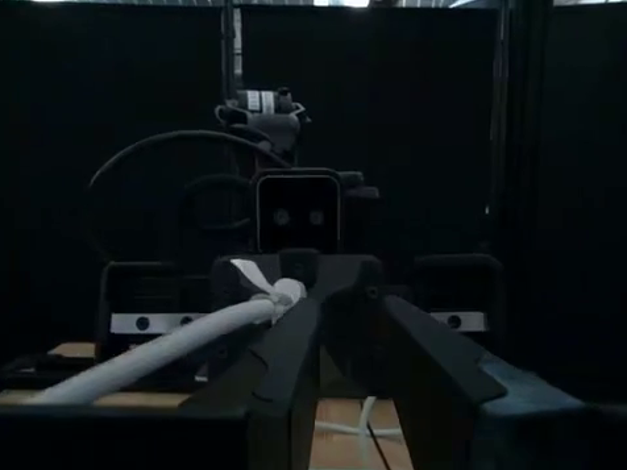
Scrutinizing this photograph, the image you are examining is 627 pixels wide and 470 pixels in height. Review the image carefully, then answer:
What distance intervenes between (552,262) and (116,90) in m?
1.088

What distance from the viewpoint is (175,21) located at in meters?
1.043

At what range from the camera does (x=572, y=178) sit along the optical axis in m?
0.852

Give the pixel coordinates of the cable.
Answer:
[158, 352]

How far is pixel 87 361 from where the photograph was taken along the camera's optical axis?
721 millimetres

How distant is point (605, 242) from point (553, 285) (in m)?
0.130

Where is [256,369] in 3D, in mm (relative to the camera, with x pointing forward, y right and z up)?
(66, -9, -21)

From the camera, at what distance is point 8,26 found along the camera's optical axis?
107.4 cm

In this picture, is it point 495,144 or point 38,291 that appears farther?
point 38,291

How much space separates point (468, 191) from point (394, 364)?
3.185 feet

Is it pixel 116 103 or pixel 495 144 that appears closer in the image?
pixel 495 144

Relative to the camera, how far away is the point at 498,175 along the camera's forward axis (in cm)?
90.5

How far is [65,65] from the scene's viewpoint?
3.521ft

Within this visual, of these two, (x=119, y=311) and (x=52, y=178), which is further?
(x=52, y=178)

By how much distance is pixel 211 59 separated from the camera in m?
1.046

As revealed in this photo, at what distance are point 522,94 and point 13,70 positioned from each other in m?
1.220

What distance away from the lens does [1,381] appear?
2.047 feet

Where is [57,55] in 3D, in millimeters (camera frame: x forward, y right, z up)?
(1072, -653, 457)
